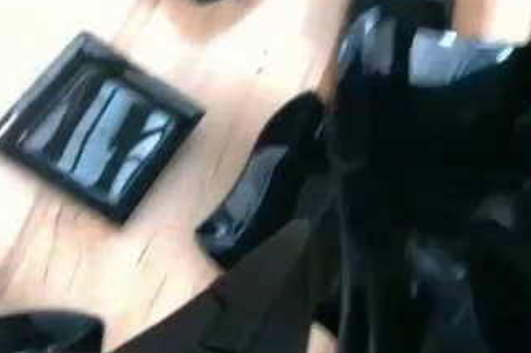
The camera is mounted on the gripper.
I'm wondering whether the square plate at (98, 124) is less wide than 3.7cm. Write 1 for yes and 0 for no.
Answer:
0
What's the depth of the square plate at (98, 124) in this frame in centimeters? Just the number.
Answer:
23
